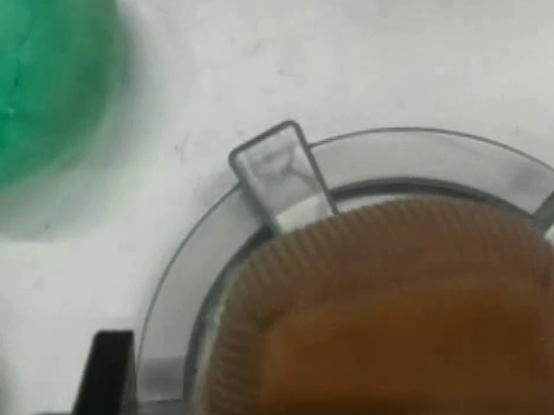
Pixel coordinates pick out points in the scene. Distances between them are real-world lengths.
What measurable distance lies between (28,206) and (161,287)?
44mm

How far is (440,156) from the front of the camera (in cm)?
22.2

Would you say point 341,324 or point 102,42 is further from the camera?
point 102,42

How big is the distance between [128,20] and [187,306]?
0.08 meters

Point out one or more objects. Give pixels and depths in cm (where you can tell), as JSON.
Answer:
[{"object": "grey burner ring", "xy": [442, 159]}, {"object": "white counter", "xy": [222, 26], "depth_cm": 23.2}]

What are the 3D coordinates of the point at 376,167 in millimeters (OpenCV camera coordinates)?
(25, -10, 223)

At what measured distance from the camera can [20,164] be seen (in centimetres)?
19.1

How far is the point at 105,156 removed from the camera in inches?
9.07

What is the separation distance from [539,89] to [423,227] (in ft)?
0.31

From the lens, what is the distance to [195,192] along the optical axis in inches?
8.99

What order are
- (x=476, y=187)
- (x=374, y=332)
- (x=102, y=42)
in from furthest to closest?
(x=476, y=187), (x=102, y=42), (x=374, y=332)

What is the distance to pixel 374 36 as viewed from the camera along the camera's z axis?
230mm

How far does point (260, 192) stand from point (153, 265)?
0.05 metres

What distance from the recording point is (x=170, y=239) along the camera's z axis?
0.747ft

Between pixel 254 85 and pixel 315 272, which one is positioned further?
pixel 254 85

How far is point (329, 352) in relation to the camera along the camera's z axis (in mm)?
139

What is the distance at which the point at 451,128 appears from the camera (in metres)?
0.23

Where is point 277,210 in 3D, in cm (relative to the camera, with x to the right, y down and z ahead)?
(0.0, 0.1, 19.7)
